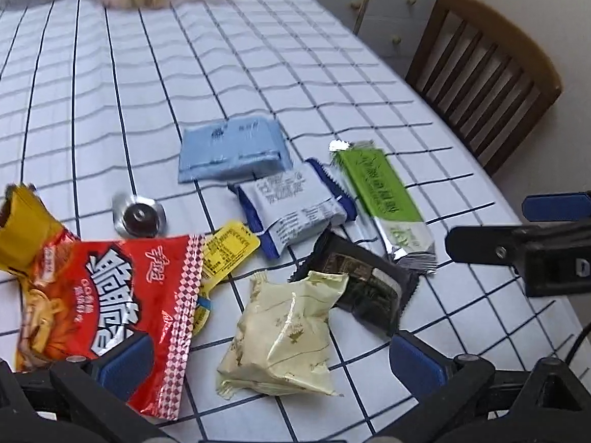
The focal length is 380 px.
The red bag at (88,294) is the target. Which way does the blue packet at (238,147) have to move in the image to reach it, right or left?
Answer: left
Image question: is the red bag at (88,294) up or down from the blue packet?
Answer: down
What displacement of the blue packet at (238,147), in camera-frame left/right, up/down and forward/back, would make it coincide with the yellow wrapper at (278,351)?
Answer: right by 2.9 cm, down by 12.6 cm, back by 11.0 cm
If the blue packet is the reference, is the red bag at (88,294) closer to the camera or farther away?
Answer: closer
